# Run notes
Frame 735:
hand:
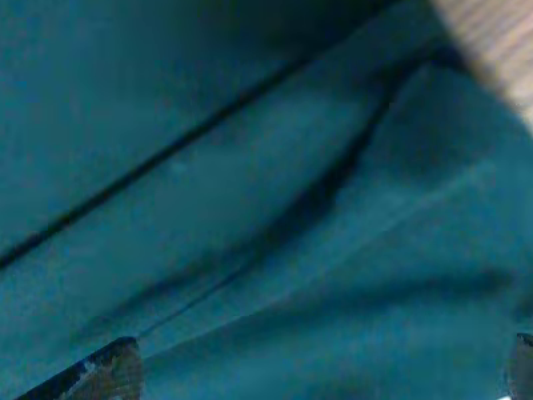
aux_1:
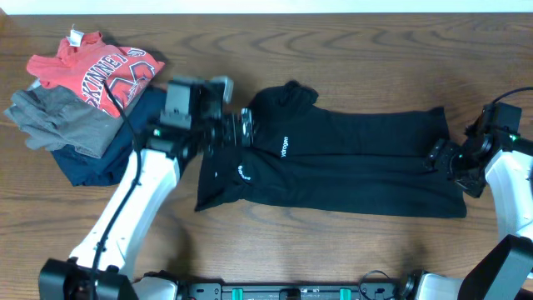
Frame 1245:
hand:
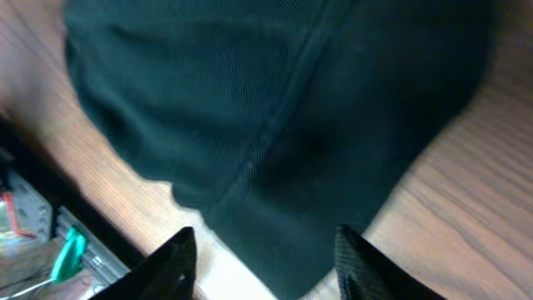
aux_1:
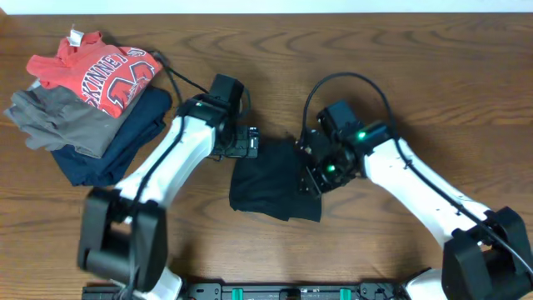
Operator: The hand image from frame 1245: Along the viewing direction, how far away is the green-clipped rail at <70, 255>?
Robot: About 11.2 inches from the camera.
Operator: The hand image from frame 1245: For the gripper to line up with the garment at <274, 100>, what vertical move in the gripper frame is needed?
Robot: Shift 1.2 inches up to line up.
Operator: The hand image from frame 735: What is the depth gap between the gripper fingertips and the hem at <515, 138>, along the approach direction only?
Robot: The hem at <515, 138>: 2.8 inches.
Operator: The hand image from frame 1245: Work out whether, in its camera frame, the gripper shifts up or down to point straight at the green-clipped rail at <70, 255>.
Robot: Shift down, then it points at the green-clipped rail at <70, 255>.
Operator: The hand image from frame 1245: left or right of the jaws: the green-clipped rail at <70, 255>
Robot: The green-clipped rail at <70, 255>? left.
